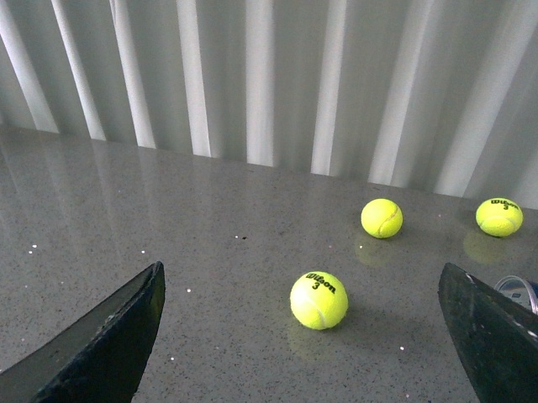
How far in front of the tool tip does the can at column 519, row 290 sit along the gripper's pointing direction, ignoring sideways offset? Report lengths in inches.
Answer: approximately 7.9 inches
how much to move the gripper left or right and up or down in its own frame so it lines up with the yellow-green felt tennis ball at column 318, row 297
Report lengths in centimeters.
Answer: right: 4.7 centimeters; down: 20.8 centimeters
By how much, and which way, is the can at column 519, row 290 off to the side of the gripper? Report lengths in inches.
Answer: right: 10.9 inches
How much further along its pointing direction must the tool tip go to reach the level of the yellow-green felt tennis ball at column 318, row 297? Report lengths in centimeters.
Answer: approximately 19.7 centimeters
